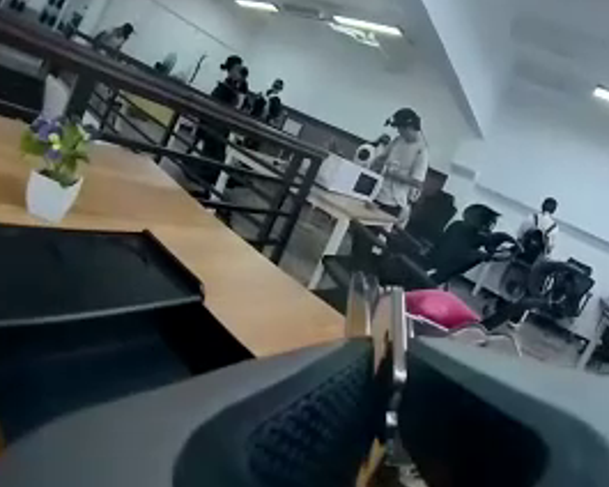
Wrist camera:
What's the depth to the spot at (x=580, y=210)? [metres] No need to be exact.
3.64 metres
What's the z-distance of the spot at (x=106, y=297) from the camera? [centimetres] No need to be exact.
33 centimetres
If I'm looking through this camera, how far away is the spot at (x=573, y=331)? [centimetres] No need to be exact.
378 centimetres
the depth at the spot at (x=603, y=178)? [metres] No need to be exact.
3.43 metres
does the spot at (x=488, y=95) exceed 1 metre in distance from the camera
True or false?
true
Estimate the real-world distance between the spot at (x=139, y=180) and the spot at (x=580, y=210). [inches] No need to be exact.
191 inches
